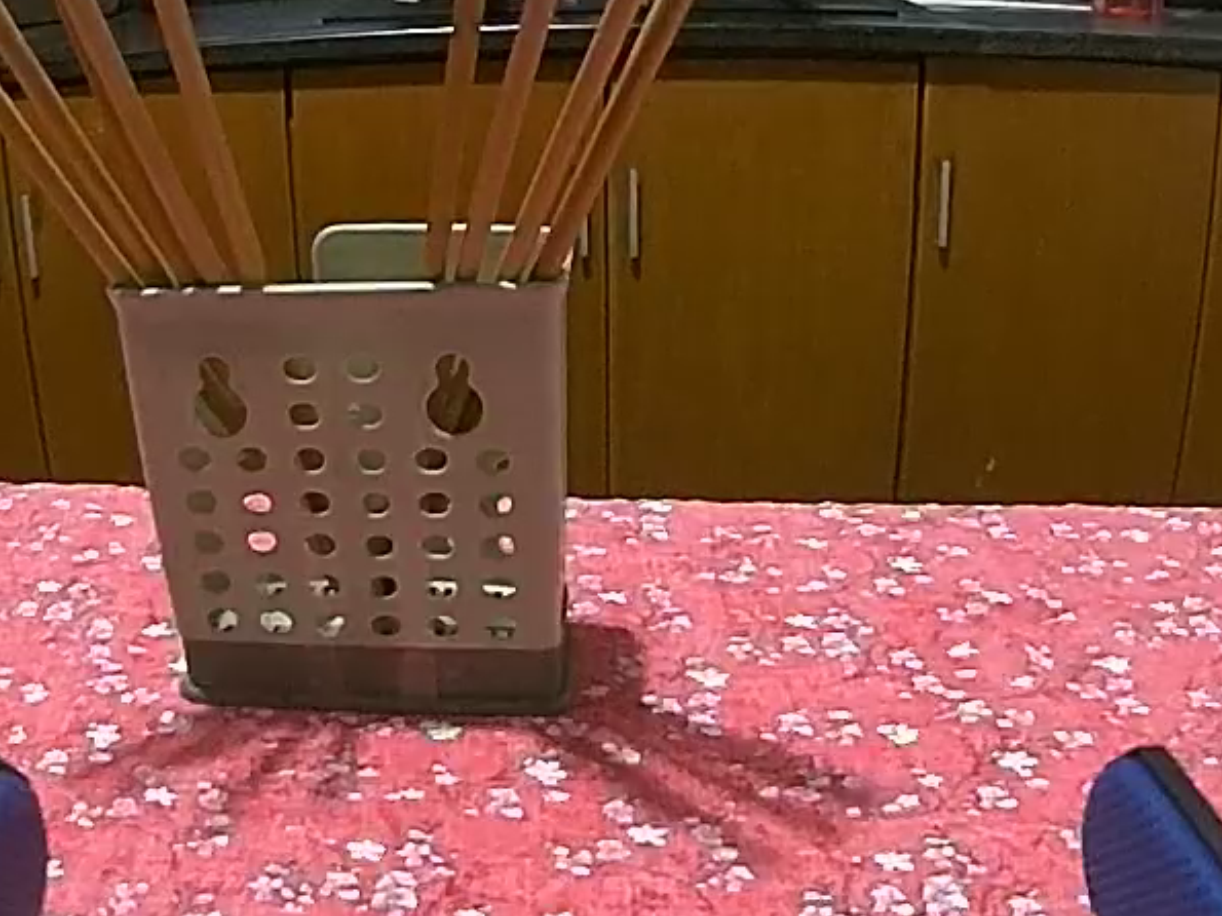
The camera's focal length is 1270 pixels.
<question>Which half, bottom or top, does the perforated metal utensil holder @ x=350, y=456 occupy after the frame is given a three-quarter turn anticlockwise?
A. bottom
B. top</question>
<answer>B</answer>
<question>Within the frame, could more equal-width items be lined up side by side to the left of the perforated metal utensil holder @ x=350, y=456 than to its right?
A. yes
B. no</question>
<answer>B</answer>
